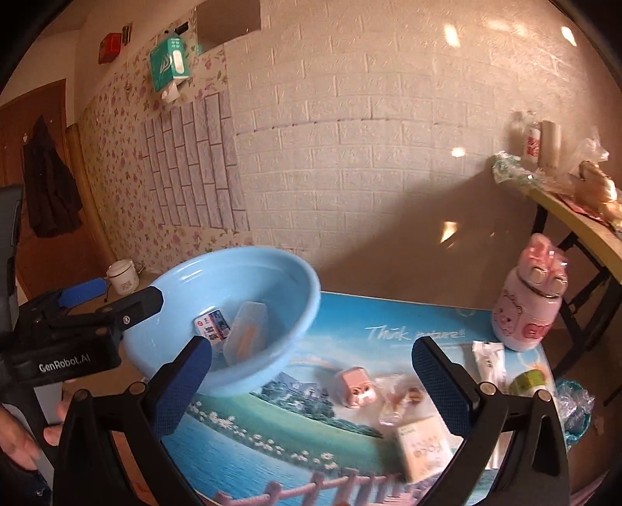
Prompt: At what distance from the camera does point (x=345, y=445) appear?
Response: 19.0 cm

Prompt: At what distance from the camera does point (x=468, y=343) appear?
Response: 27.9 cm

Prompt: At what distance from the camera does point (x=208, y=331) appear?
Response: 30.9 cm

Prompt: At what distance from the camera does point (x=509, y=259) appear?
Response: 65.4 cm

Prompt: At what distance from the camera does point (x=137, y=231) appear?
Response: 127.7 cm

Prompt: At what distance from the camera does point (x=472, y=211) appear?
Response: 63.3 cm

Prompt: Depth of point (x=360, y=266) from the viewer?
Response: 89.3 cm

Prompt: Not the pixel distance, the real one: how far is point (x=345, y=445) from point (x=472, y=211)?
Response: 75.5 cm

